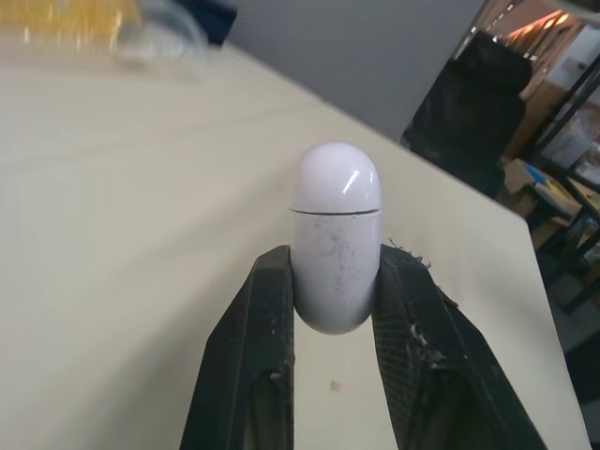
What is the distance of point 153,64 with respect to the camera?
429 millimetres

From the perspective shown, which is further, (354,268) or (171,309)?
(171,309)

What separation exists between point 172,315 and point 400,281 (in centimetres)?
13.9

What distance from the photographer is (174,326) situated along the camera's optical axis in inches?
6.89

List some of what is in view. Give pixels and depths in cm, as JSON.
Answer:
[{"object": "white earbud case", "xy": [337, 246], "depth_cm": 7.5}]

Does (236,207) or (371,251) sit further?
(236,207)

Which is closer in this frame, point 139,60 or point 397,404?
point 397,404

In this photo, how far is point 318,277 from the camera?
7.7cm

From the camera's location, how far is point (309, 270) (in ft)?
0.256

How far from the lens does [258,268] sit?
79 millimetres

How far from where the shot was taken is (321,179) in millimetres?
76

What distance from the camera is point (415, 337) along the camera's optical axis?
63 millimetres

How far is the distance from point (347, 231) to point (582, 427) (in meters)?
0.293

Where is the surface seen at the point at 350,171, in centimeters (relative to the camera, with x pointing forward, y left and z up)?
(7.6, -1.0, 1.1)

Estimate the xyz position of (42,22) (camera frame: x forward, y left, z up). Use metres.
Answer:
(0.363, 0.259, 0.203)

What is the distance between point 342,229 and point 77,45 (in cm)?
42.1

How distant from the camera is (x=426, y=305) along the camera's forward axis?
0.220 ft
